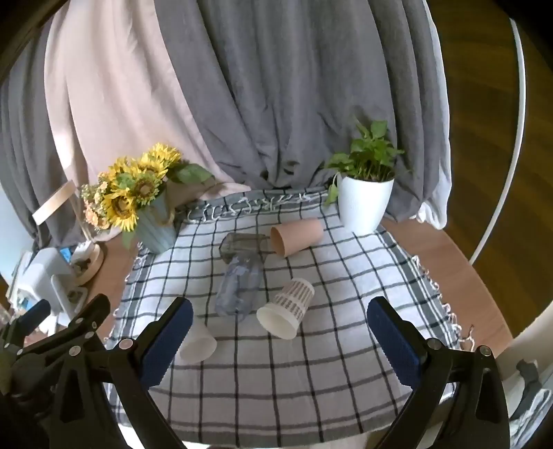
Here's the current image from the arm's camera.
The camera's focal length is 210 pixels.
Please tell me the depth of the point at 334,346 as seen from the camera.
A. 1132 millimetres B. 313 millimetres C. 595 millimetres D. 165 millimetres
B
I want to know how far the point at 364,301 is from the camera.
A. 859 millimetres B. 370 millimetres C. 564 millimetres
B
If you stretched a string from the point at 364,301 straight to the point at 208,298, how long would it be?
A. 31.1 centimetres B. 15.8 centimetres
A
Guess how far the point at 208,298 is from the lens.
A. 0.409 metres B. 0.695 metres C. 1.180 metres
A
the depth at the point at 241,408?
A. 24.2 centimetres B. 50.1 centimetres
A
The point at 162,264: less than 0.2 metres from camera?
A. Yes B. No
B
